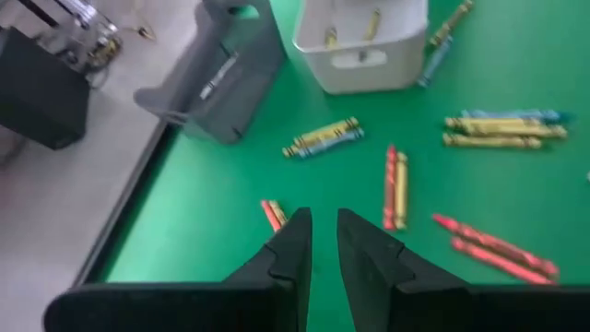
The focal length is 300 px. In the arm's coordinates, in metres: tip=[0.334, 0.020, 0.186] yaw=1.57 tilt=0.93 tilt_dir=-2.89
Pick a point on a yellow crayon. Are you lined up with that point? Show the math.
Yellow crayon: at (402, 158)
Spot straight below the gripper: (378, 295)
Offset right in the image ≈ 0.043 m
Offset up in the image ≈ 0.127 m
Image right, in the arm's axes = (cos(yaw), sin(yaw)) = (cos(1.57), sin(1.57)) = (0.001, 1.000)
Image up, in the arm's axes = (-sin(yaw), cos(yaw)) = (-1.000, 0.001)
Move = offset right × image right + offset up × image up = 0.043 × (0.001, 1.000) + 0.127 × (-1.000, 0.001) = (-0.127, 0.043) m
Goal = tip + move = (0.334, 0.020) + (-0.127, 0.043) = (0.207, 0.063) m
Distance to move = √((-0.127)² + 0.043²) = 0.134 m
Lined up (within 0.02 m)? 0.134 ≥ 0.02, so no
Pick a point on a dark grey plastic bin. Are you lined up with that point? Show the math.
Dark grey plastic bin: at (238, 59)
Spot straight below the gripper: (378, 295)
Offset right in the image ≈ -0.121 m
Offset up in the image ≈ 0.258 m
Image right, in the arm's axes = (cos(yaw), sin(yaw)) = (cos(1.57), sin(1.57)) = (0.001, 1.000)
Image up, in the arm's axes = (-sin(yaw), cos(yaw)) = (-1.000, 0.001)
Move = offset right × image right + offset up × image up = -0.121 × (0.001, 1.000) + 0.258 × (-1.000, 0.001) = (-0.258, -0.121) m
Goal = tip + move = (0.334, 0.020) + (-0.258, -0.121) = (0.076, -0.101) m
Distance to move = √((-0.258)² + (-0.121)²) = 0.285 m
Lined up (within 0.02 m)? 0.285 ≥ 0.02, so no
